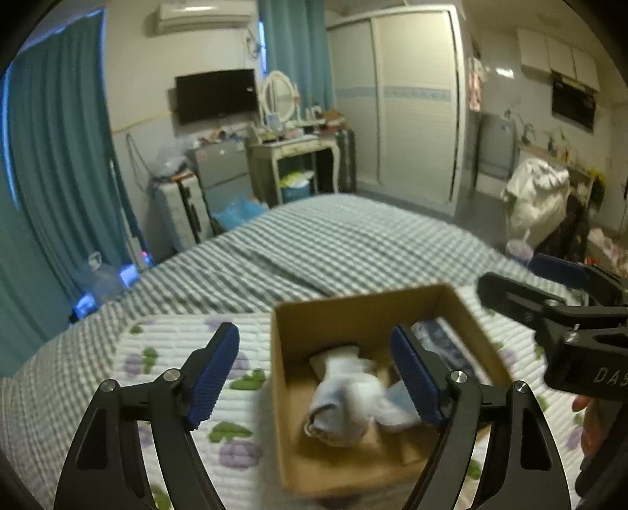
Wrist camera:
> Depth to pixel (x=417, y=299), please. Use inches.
Somewhere near 10.6in.
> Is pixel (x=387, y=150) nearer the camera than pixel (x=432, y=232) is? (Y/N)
N.
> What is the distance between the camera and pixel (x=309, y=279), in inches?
I'd say 16.5in.
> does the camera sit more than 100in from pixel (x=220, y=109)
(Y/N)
N.
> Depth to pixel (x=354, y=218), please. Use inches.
Looks like 22.2in.
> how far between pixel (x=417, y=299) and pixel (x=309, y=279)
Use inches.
Around 7.8in, point to point.
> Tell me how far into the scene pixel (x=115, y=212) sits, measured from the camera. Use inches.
Estimated at 55.1in.
